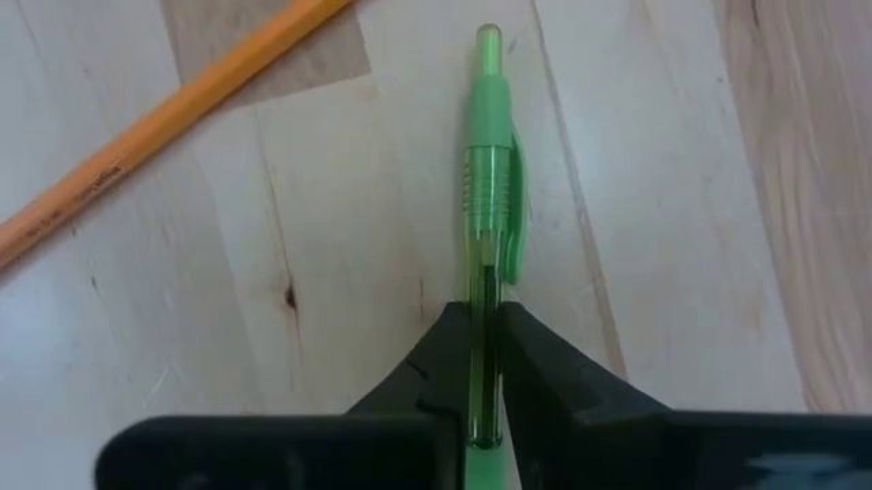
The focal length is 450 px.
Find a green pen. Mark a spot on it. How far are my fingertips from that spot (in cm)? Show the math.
Where the fingertips would meet: at (481, 323), depth ≈ 10.9 cm
Green pen: at (495, 192), depth ≈ 8.6 cm
Forward = object depth − fingertip depth = 8.6 − 10.9 = -2.3 cm
Right of the fingertips ≈ 0.1 cm
Down from the fingertips ≈ -2.9 cm
Total distance = √(forward² + right² + down²) = √((-2.3)² + 0.1² + (-2.9)²) = 3.7 cm
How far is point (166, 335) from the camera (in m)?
0.089
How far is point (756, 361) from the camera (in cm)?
9.4
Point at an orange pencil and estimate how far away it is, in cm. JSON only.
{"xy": [170, 117], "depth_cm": 8.0}
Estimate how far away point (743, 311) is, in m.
0.093
